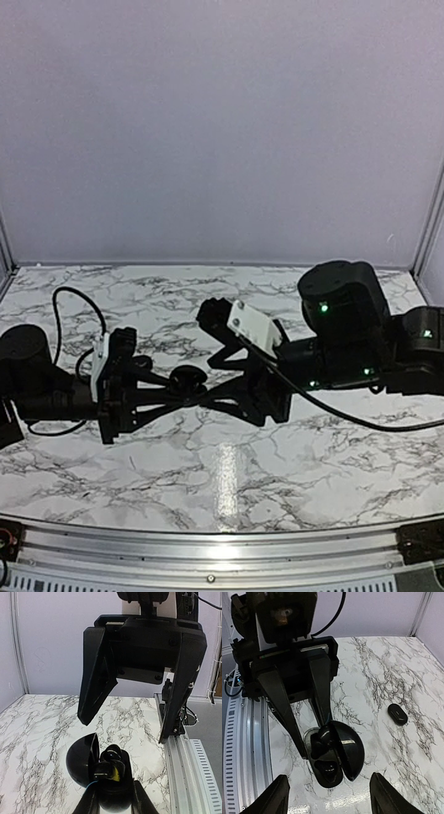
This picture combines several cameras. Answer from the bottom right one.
> how far forward must the claw go to be level with the loose earbud near 397,713
roughly 0.278 meters
> How far are the tips of the gripper jaws from the charging case near 328,769?
roughly 0.012 meters
> How far left or right of the fingertips is the loose earbud near 397,713?
right 0.183 meters
